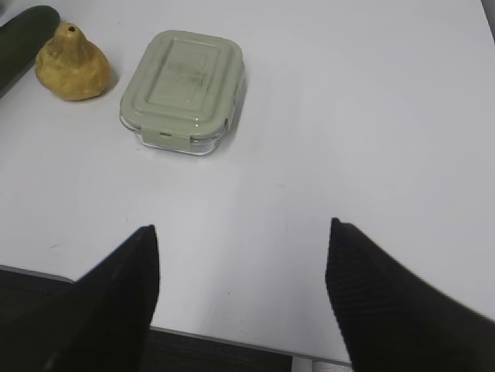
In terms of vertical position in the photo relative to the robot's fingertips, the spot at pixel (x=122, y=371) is further down.
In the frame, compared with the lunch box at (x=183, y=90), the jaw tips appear lower.
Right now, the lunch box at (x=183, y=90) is 285 mm from the gripper tips.
